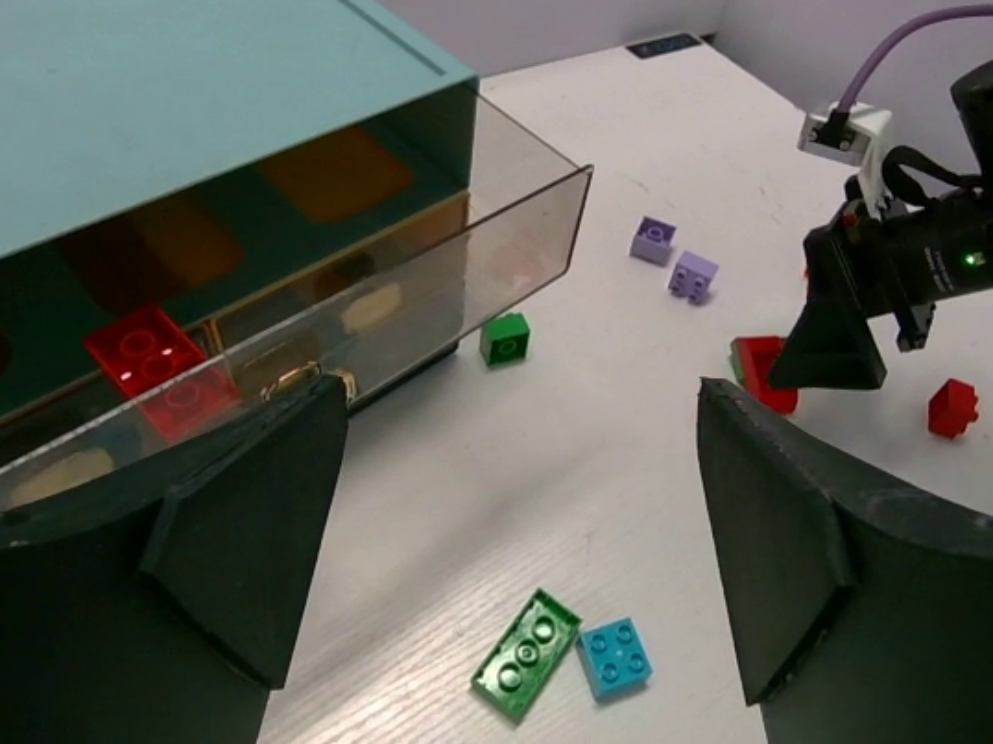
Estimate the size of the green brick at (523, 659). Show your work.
Actual size ≈ 6.4 cm
Opposite edges: (493, 702), (562, 606)
Size in pixels = √((562 - 493)² + (702 - 606)²) = 118 px
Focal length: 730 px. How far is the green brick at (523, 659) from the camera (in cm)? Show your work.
Distance from the camera = focal length × actual size / size in pixels = 730 × 6.4 / 118 = 39.6 cm
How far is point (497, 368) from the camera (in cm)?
54.2
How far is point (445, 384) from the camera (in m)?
0.526
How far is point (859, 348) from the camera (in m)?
0.424
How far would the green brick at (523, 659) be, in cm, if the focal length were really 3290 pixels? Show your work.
Distance from the camera = focal length × actual size / size in pixels = 3290 × 6.4 / 118 = 178.4 cm
